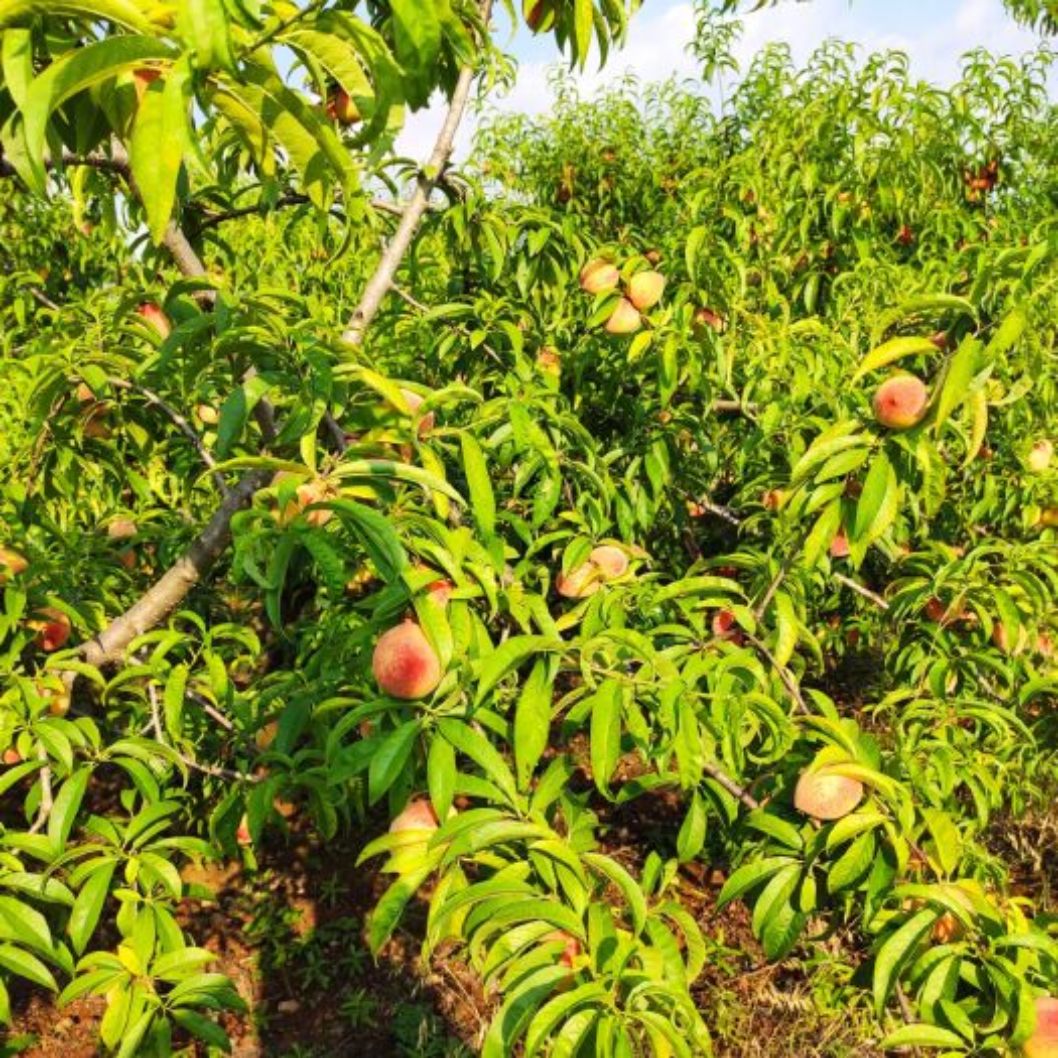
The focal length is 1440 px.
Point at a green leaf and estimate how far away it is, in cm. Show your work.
Position in the image: (160, 148)
Opposite edges: (156, 244), (174, 67)
Apparent size = √((174 - 156)² + (244 - 67)²) = 178 px
Physical size ≈ 11.1 cm
Distance from the camera = focal length · physical size / apparent size = 1440 · 11.1 / 178 = 89.8 cm
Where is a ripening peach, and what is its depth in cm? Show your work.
Position in the image: (406, 662)
Opposite edges: (395, 625), (416, 698)
Apparent size = √((416 - 395)² + (698 - 625)²) = 76 px
Physical size ≈ 6.5 cm
Distance from the camera = focal length · physical size / apparent size = 1440 · 6.5 / 76 = 123.2 cm
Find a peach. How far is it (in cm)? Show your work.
Position in the image: (827, 795)
Opposite edges: (795, 795), (861, 795)
Apparent size = 861 - 795 = 66 px
Physical size ≈ 6.3 cm
Distance from the camera = focal length · physical size / apparent size = 1440 · 6.3 / 66 = 137.5 cm
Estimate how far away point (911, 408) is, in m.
1.320
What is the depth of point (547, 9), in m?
1.663
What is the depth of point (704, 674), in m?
1.404
